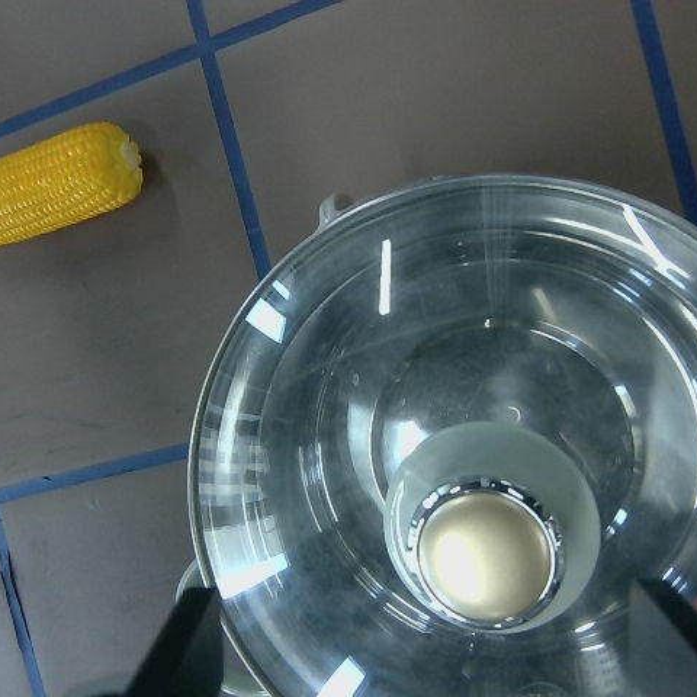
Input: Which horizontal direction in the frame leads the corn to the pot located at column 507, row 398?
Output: right
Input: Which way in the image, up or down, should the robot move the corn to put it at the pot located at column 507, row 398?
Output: down
